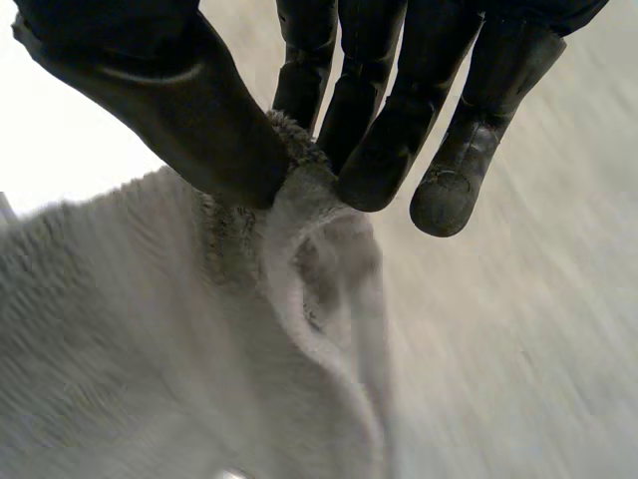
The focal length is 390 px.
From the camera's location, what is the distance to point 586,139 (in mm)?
457

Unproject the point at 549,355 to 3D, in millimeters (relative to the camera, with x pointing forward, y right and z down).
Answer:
(506, 305, 155)

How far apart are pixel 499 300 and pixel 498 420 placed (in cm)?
17.2

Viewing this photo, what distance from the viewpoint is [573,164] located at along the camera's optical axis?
0.47 meters

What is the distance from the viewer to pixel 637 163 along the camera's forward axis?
1.460 feet

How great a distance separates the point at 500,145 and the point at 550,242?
0.14 m

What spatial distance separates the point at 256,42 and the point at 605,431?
71.3cm

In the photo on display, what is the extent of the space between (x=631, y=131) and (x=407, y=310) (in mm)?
342

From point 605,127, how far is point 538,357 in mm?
295

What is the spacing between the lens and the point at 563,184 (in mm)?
472

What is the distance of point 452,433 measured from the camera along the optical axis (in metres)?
0.56

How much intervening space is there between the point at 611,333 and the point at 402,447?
0.33m

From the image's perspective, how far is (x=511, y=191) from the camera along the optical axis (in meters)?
0.49

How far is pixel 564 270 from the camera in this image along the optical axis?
1.595ft

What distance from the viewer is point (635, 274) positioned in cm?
46.2

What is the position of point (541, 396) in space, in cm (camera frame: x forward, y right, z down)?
(51.7, 30.1, 21.3)

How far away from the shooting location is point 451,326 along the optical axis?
544mm

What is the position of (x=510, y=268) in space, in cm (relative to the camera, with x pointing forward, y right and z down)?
(50.7, 25.3, 4.2)
